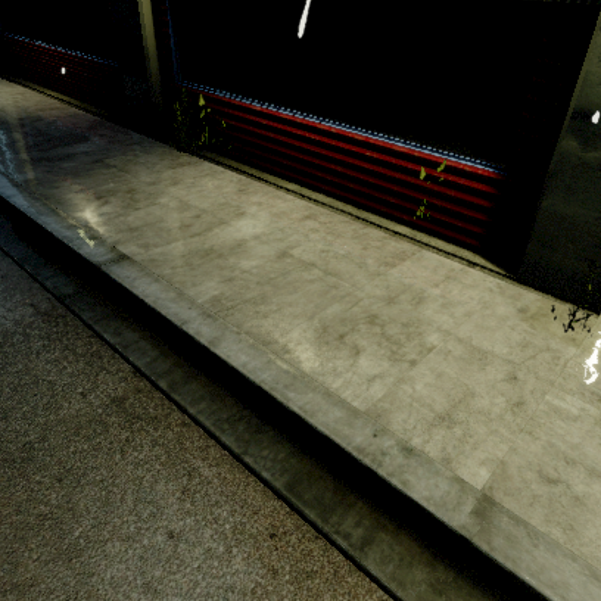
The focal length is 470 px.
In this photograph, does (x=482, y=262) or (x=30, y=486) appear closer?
(x=30, y=486)

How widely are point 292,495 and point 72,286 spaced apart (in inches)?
127

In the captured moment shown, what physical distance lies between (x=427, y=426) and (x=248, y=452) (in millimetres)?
1241

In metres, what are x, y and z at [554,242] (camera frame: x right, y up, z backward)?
(2.60, 0.59, -4.67)

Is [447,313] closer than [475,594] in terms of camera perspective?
No

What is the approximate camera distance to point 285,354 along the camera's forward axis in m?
3.79

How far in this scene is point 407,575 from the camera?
257 cm

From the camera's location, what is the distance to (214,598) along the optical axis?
2.54m

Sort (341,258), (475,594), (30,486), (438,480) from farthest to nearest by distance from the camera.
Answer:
(341,258), (30,486), (438,480), (475,594)

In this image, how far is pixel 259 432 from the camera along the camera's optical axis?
133 inches

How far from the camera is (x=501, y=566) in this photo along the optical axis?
2.42m

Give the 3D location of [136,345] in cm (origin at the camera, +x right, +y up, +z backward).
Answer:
(-140, -39, -414)

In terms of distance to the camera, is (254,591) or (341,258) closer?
(254,591)

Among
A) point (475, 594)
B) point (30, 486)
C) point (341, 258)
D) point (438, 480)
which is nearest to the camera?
point (475, 594)

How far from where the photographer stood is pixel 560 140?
169 inches

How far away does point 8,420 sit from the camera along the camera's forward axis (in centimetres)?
352

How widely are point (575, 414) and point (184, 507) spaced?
2.76 m

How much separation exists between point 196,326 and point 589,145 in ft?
12.6

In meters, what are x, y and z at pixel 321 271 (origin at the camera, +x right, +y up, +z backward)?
(0.23, 0.30, -4.88)

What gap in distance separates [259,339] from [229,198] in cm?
309

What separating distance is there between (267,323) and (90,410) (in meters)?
1.51

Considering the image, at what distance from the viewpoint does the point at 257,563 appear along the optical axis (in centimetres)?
269

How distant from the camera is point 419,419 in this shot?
3.25m
